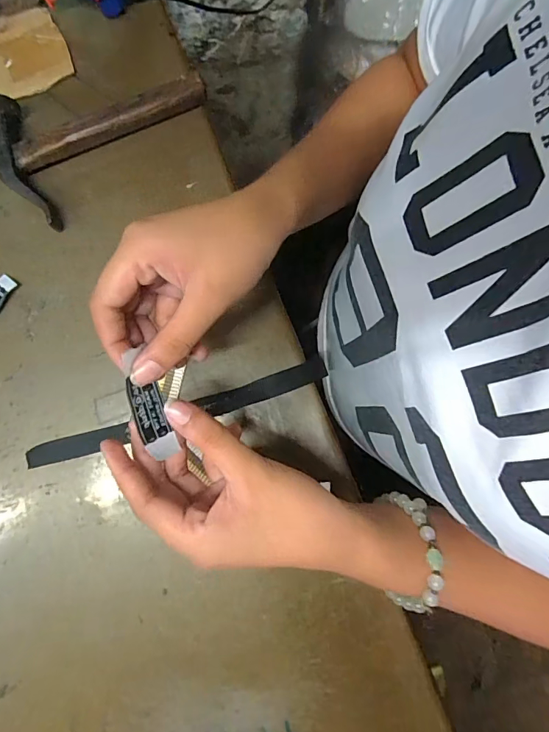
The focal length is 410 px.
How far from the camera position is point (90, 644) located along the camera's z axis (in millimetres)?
311

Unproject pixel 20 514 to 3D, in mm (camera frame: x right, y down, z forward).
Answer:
(-194, 109, 308)

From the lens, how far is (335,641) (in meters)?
0.320

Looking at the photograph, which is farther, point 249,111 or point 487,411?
point 249,111

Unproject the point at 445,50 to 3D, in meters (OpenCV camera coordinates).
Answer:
(0.099, -0.188, 0.234)

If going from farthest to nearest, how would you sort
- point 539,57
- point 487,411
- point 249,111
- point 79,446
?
point 249,111 → point 79,446 → point 487,411 → point 539,57

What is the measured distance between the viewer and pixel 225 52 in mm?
517

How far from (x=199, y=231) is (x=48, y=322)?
19.5cm

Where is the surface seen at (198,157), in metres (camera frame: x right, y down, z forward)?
(-0.069, -0.184, 0.336)

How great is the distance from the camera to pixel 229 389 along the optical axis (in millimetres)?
322

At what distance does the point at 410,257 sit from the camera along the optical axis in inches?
8.34

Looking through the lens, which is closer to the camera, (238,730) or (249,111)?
(238,730)

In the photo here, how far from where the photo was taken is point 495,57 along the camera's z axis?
167 millimetres

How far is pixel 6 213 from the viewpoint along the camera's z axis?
1.053 ft

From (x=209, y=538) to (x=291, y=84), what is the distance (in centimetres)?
69.9

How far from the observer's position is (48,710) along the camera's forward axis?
0.996 feet

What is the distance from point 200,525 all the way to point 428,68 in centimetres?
30.7

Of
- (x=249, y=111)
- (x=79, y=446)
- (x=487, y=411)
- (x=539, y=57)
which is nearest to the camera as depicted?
(x=539, y=57)

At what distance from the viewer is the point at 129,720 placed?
305 mm

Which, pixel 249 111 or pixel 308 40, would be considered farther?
pixel 249 111

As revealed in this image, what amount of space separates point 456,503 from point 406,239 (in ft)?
0.451

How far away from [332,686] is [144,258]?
1.038 feet

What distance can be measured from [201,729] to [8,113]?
0.491 meters
